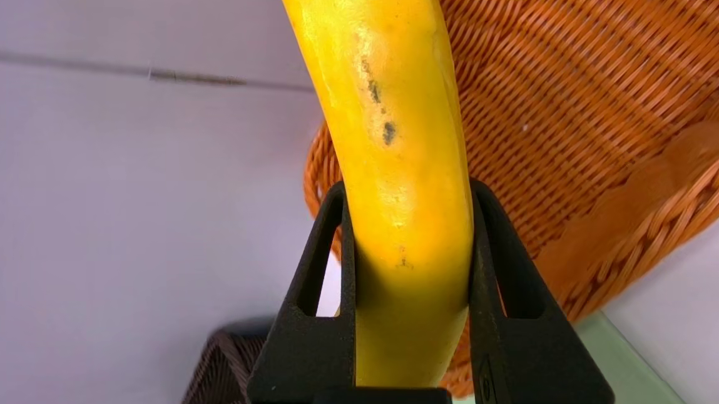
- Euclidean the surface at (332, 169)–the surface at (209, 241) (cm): 12
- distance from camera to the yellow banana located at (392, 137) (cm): 8
